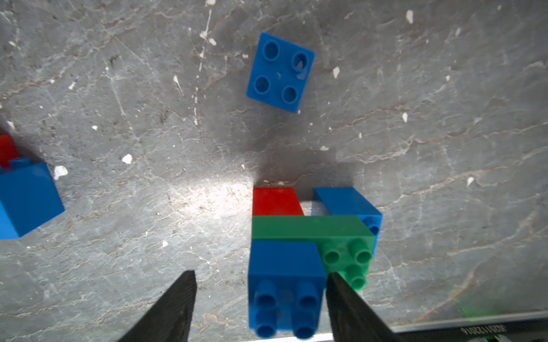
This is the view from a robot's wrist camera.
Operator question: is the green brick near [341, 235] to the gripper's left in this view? No.
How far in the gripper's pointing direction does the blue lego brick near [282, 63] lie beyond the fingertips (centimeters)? 5.6cm.
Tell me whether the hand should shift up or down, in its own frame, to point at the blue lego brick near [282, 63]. Up.
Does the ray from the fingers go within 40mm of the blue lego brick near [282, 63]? No.
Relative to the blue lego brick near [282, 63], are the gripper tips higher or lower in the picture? Lower.
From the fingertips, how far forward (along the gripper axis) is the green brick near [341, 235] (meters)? 0.009m.
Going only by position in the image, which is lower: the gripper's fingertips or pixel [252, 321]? Pixel [252, 321].
